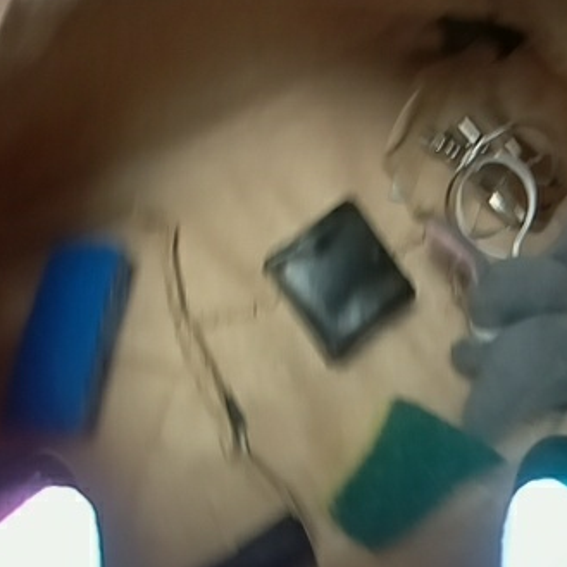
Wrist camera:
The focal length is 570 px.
From which side of the photo should a sideways-moving cover start so that the green sponge stays visible longer than the blue block located at (x=69, y=333), right or left?
A. left
B. right
A. left
Sweeping the green sponge closer to the blue block located at (x=69, y=333): fingers go on which side of the green sponge, right or left, in the camera view?
A. right
B. left
A. right
Scanning the photo from top to bottom, do you reach the blue block located at (x=69, y=333) after the green sponge?
A. yes
B. no
B. no
In the picture, is moving to the grey soft toy from the centre a move away from or towards the right edge?
A. towards
B. away from
A. towards
